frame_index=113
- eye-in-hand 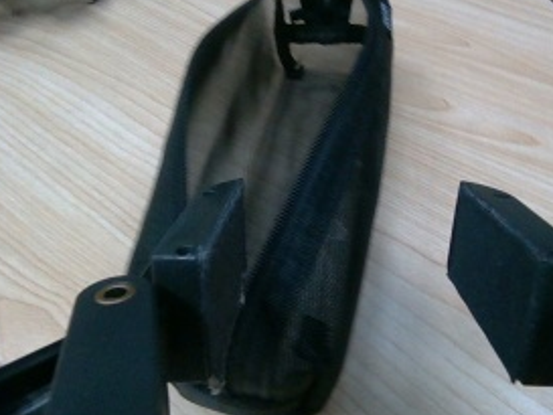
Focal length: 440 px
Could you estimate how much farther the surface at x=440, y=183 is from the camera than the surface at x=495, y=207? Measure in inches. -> roughly 5.0 in
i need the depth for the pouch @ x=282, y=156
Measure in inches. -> roughly 9.0 in
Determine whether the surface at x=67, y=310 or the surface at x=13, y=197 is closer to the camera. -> the surface at x=67, y=310
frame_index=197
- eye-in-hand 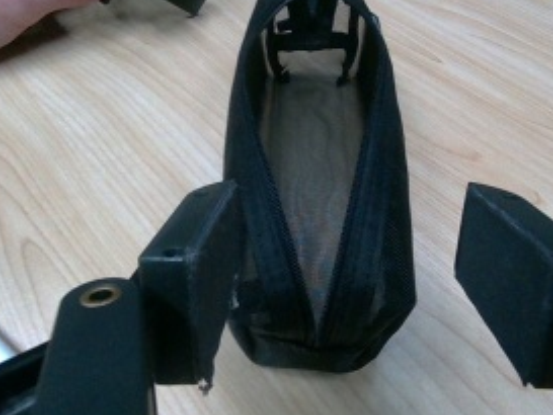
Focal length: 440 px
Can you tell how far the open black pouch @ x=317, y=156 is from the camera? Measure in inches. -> roughly 10.1 in
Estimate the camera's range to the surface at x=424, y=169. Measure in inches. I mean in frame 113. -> roughly 8.6 in
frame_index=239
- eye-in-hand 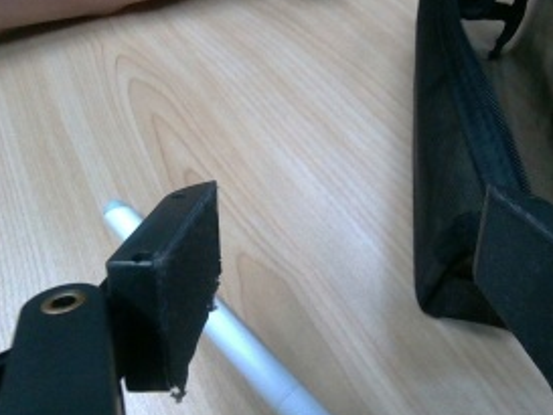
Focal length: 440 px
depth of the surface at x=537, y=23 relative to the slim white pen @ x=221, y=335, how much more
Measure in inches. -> roughly 2.6 in
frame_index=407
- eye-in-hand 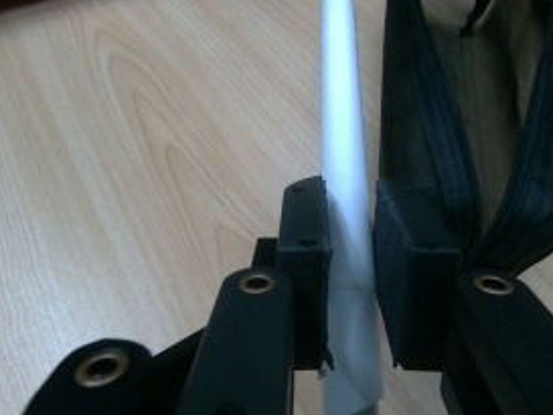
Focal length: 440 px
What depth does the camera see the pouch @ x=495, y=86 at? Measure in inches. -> roughly 10.1 in
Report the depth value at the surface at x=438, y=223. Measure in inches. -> roughly 3.2 in
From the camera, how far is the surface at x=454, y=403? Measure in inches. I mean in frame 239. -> roughly 6.2 in
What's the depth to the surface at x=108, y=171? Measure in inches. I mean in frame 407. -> roughly 9.2 in
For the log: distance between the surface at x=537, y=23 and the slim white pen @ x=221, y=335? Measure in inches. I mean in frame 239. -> roughly 9.3 in
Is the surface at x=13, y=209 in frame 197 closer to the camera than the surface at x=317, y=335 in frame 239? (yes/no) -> no
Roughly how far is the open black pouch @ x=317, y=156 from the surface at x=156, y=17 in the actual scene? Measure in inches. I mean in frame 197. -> roughly 7.8 in
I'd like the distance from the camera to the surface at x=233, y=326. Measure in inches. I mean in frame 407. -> roughly 2.5 in
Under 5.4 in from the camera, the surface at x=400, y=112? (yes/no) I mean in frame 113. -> no
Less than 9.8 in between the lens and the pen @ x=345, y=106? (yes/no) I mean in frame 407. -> yes
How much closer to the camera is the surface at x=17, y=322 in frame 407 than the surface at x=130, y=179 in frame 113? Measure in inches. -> 1.6 in
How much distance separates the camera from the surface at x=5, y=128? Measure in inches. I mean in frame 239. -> roughly 10.1 in
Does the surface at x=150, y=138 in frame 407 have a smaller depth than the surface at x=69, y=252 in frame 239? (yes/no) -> no
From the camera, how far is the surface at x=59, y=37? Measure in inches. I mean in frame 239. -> roughly 12.2 in
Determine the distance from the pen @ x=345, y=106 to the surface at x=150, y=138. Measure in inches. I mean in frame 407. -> roughly 5.3 in
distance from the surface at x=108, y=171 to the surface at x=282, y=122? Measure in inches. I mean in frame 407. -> roughly 3.8 in
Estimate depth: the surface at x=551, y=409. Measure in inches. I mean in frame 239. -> roughly 6.0 in
